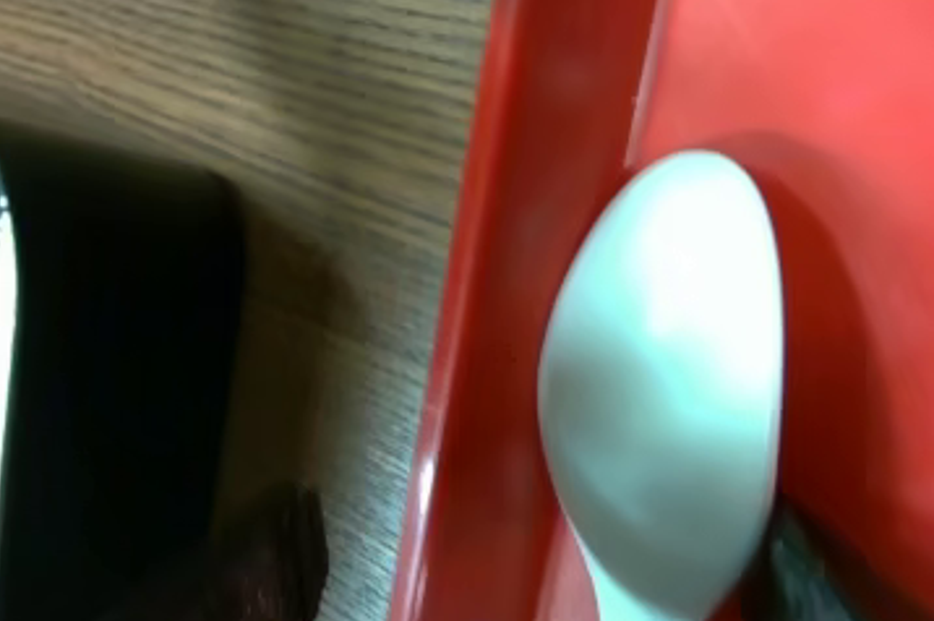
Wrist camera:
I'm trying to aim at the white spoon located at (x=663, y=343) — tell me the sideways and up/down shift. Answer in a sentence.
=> Translate 1.6 centimetres right and 1.9 centimetres up.
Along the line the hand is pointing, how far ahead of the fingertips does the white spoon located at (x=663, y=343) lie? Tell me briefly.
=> Estimated 0.7 centimetres.
